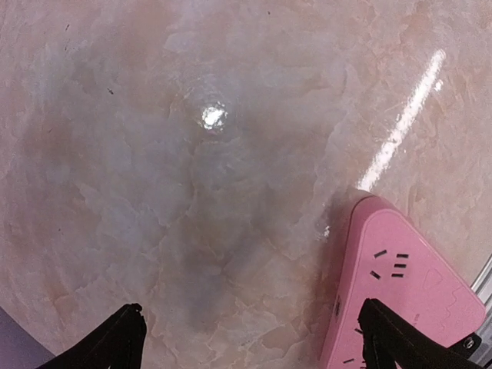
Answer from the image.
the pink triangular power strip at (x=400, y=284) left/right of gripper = right
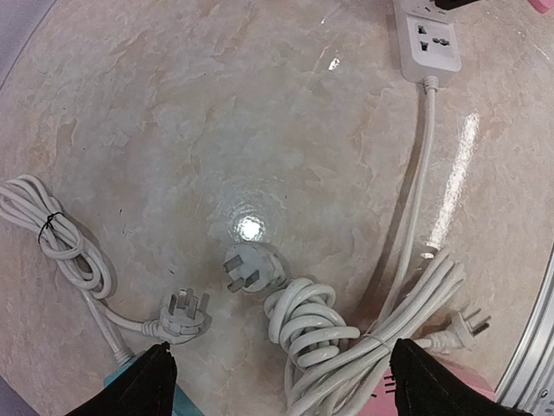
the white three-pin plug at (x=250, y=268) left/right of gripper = left
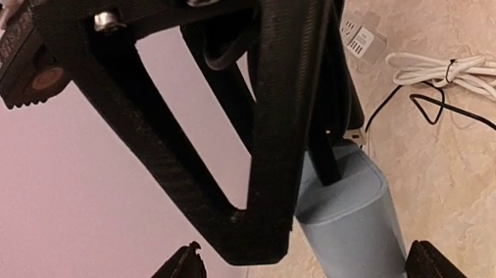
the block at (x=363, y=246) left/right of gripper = right
